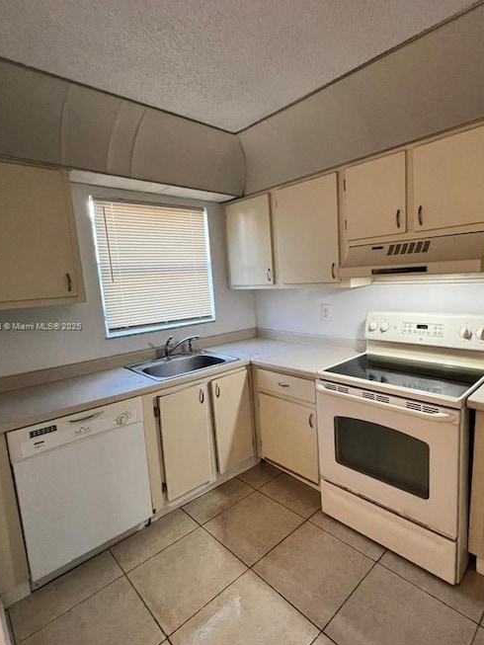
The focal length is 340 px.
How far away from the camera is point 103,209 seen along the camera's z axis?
2445 mm

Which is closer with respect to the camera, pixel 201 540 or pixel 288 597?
pixel 288 597

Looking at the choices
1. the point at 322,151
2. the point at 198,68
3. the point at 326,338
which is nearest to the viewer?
the point at 198,68

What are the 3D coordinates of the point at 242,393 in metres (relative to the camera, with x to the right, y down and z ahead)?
(0.02, 0.53, 2.53)

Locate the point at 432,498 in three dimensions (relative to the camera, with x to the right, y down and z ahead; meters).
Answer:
(0.91, 0.84, 1.55)

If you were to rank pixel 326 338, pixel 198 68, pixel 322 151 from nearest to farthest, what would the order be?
pixel 198 68 → pixel 322 151 → pixel 326 338

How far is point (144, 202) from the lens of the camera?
8.62 feet

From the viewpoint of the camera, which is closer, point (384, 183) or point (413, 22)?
point (413, 22)

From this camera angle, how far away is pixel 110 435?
6.39 ft

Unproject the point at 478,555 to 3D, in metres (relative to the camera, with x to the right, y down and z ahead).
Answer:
(1.13, 1.11, 1.52)

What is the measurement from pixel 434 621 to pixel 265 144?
9.26ft

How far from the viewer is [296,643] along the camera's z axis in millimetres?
1392

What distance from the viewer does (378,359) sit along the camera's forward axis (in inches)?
85.7

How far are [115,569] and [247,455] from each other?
1.08 metres

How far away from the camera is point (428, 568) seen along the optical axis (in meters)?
1.60

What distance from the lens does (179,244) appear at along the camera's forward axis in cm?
284

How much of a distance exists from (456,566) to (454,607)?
0.53 ft

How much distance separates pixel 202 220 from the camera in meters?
2.98

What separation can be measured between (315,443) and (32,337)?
1.88m

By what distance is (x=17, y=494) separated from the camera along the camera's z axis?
5.56 ft

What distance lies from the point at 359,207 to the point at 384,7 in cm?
90

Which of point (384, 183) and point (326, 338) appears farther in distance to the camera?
point (326, 338)

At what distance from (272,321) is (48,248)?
6.03 feet
